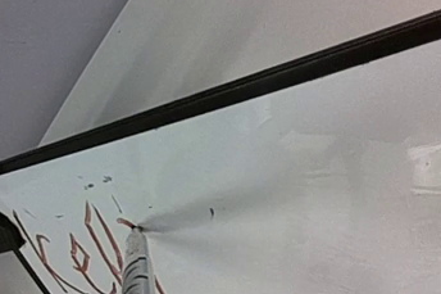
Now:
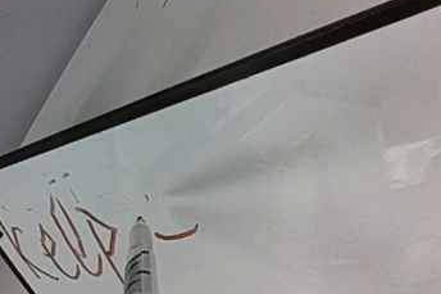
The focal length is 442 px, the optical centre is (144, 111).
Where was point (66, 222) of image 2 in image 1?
[103, 234]
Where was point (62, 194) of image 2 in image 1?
[100, 202]
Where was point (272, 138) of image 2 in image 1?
[387, 140]
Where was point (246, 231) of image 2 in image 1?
[336, 255]
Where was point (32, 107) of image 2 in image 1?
[57, 95]
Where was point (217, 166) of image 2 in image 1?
[310, 174]
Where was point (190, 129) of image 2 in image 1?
[280, 126]
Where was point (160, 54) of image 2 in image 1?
[198, 41]
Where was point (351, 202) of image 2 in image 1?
out of view
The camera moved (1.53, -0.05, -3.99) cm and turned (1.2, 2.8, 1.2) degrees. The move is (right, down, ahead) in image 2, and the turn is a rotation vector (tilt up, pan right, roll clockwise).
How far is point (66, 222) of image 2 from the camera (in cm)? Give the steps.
Match in image 1: (103, 234)
Lens distortion: small
Without the rotation = (103, 234) rotated by (-1.2, -2.8, -1.2) degrees = (83, 246)
Shift in y = 246 - 222 = 24 px
Pixels from centre = 246 - 111 = 135 px
Depth = (focal length · move down - pixels from centre · move ahead) / shift = (442 · (-0.05) - 135 · (-3.99)) / 24 = (-22.1 - (-538.65)) / 24 = 516.55 / 24 = 21.5 cm
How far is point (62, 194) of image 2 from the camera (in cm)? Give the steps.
Match in image 1: (100, 202)
Lens distortion: small
Without the rotation = (100, 202) rotated by (-1.2, -2.8, -1.2) degrees = (80, 213)
Shift in y = 213 - 194 = 19 px
Pixels from centre = 213 - 111 = 102 px
Depth = (focal length · move down - pixels from centre · move ahead) / shift = (442 · (-0.05) - 102 · (-3.99)) / 19 = (-22.1 - (-406.98)) / 19 = 384.88 / 19 = 20.3 cm
